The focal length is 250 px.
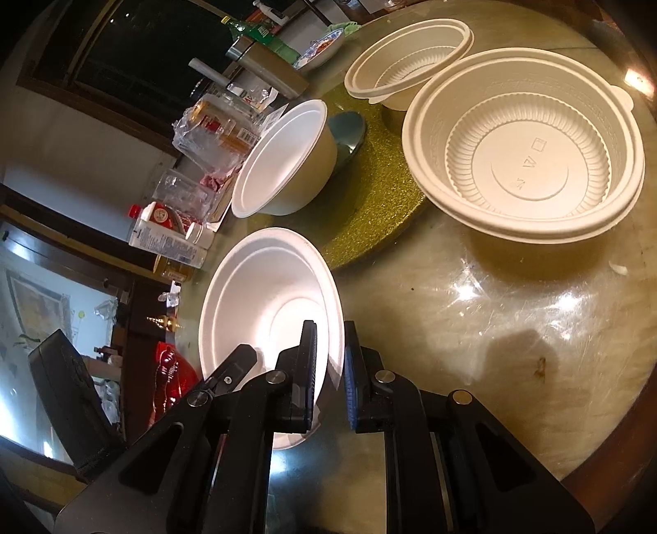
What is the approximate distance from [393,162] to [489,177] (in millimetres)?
97

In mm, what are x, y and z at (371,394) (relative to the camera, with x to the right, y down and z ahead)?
(15, 40, 73)

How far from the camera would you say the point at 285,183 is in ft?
0.633

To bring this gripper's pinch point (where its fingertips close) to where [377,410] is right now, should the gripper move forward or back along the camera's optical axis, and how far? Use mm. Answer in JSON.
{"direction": "back", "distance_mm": 63}

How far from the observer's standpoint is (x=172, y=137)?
4.069 ft

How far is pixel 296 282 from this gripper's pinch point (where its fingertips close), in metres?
0.051

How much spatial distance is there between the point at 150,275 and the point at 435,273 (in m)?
1.823

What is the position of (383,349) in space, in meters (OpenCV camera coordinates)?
(0.044, 0.062, 0.183)

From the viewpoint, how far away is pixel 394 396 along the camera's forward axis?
2.65 inches

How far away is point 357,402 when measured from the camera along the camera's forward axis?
6.9 centimetres

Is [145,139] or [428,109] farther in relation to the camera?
[145,139]

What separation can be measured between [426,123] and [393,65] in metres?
0.168

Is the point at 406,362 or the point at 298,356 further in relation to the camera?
the point at 406,362

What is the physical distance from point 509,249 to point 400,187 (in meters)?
0.100

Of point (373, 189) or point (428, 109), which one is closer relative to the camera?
point (428, 109)

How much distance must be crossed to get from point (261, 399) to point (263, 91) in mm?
891

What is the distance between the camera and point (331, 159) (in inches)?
8.81

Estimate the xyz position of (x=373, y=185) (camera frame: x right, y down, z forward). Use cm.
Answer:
(4.2, -7.5, 21.7)

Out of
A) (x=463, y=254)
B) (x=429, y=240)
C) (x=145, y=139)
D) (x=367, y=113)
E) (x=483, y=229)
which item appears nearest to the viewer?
(x=483, y=229)

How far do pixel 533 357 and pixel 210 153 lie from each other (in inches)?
22.92

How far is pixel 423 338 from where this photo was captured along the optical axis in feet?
0.539

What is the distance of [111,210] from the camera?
131.5 cm

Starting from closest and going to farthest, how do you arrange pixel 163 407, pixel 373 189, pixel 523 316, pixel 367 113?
pixel 523 316
pixel 373 189
pixel 367 113
pixel 163 407

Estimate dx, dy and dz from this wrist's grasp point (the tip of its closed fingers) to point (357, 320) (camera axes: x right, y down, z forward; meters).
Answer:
(0.025, 0.007, 0.079)

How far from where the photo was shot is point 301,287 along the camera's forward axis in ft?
0.546

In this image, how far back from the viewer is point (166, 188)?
0.422 metres

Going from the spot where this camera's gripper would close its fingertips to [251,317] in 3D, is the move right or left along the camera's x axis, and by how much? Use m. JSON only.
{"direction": "left", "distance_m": 0.057}
